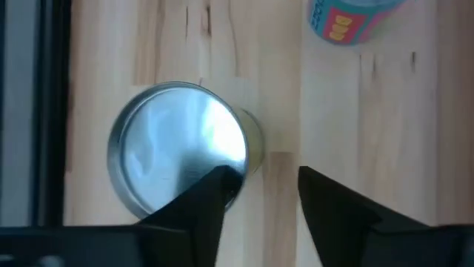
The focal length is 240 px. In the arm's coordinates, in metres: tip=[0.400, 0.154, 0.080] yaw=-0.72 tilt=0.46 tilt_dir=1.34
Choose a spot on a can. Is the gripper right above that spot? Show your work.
Can: pixel (178, 150)
Going straight down, the gripper lands at: (276, 164)
Gap right in the picture ≈ -0.035 m
Gap up in the picture ≈ 0.012 m
Picture right, in the arm's axes = (cos(yaw), sin(yaw)) = (cos(-0.72), sin(-0.72)) = (0.752, -0.659)
Picture up, in the arm's axes = (-sin(yaw), cos(yaw)) = (0.659, 0.752)
Move = gap right * picture right + gap up * picture up = -0.035 * (0.752, -0.659) + 0.012 * (0.659, 0.752) = (-0.018, 0.032) m
Target = tip + move = (0.400, 0.154) + (-0.018, 0.032) = (0.382, 0.186) m
Distance to move = sqrt((-0.018)^2 + 0.032^2) = 0.037 m
Lined up (within 0.02 m)? 0.037 >= 0.02, so no
